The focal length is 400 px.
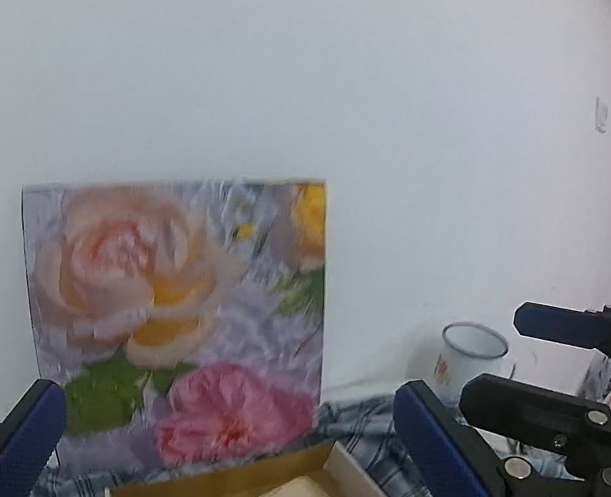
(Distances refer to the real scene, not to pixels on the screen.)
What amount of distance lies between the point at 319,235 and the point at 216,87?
18.2cm

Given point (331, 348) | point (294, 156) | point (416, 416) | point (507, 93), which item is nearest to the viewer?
point (416, 416)

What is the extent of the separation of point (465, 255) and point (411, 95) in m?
0.271

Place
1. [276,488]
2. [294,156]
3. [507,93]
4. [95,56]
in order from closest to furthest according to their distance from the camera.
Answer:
[95,56] → [276,488] → [294,156] → [507,93]

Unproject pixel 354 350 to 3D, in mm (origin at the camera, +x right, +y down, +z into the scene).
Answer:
(71, 140, 535)

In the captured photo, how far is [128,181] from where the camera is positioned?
33.5cm

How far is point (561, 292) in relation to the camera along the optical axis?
0.866m

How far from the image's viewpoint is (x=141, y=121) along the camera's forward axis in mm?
330

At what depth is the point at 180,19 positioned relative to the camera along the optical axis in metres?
0.324

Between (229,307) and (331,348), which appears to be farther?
(331,348)

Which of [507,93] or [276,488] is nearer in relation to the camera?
[276,488]

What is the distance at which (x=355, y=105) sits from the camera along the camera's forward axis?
1.449 ft

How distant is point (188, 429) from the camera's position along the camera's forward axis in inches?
14.15

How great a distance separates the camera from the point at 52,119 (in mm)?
288

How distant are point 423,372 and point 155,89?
57.6cm

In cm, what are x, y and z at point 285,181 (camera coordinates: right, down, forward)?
(-1.9, -6.6, 38.6)

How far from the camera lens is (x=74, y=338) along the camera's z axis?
0.308 metres

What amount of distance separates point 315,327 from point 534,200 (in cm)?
56.1

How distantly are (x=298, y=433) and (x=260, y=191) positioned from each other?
268mm

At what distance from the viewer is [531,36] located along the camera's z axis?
2.005ft

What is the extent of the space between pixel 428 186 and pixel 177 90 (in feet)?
1.154

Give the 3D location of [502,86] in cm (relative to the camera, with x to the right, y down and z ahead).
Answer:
(34.9, -27.4, 57.9)

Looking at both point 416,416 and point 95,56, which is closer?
point 416,416
